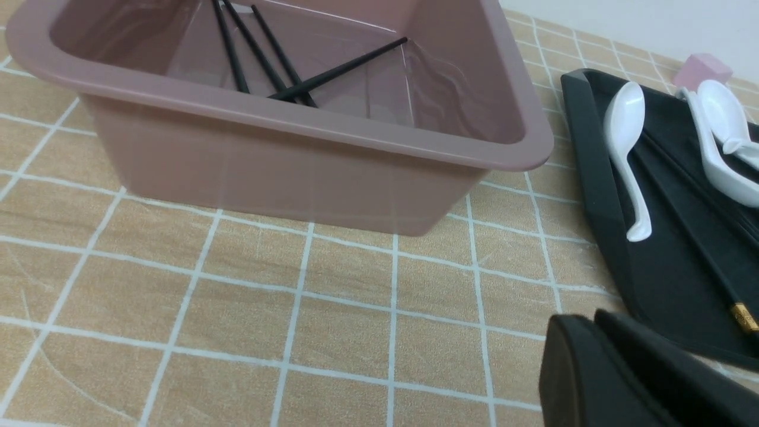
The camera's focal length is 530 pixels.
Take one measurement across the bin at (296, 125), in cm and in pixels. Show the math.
Real size ≈ 19.9 cm
Opposite edges: (93, 118), (545, 118)
Size in pixels = 545 - 93 = 452 px
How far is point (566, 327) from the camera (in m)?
0.11
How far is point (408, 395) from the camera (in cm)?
23.7
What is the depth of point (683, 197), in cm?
40.7
